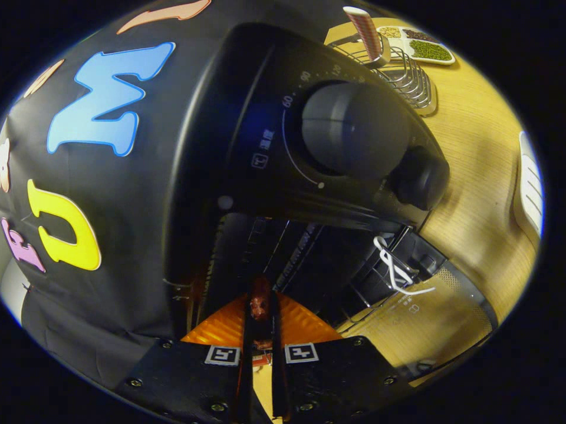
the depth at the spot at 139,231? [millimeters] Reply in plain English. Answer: The depth of the spot at 139,231 is 358 mm.
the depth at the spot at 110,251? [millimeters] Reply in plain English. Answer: The depth of the spot at 110,251 is 335 mm.
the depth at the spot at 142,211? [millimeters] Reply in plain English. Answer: The depth of the spot at 142,211 is 344 mm.
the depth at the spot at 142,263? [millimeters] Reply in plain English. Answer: The depth of the spot at 142,263 is 388 mm.
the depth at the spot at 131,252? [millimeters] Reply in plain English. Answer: The depth of the spot at 131,252 is 366 mm.
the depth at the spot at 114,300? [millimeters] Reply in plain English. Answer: The depth of the spot at 114,300 is 351 mm.
